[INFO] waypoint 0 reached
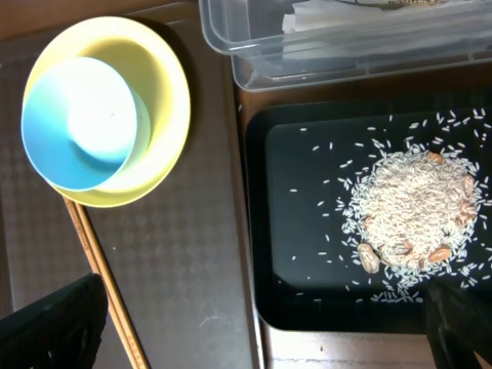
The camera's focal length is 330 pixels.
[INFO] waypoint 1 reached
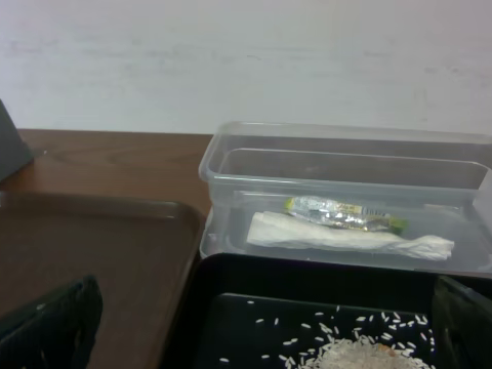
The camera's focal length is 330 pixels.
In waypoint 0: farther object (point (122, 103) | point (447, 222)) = point (122, 103)
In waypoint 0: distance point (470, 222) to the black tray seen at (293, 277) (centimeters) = 16
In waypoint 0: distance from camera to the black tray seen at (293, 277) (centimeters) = 31
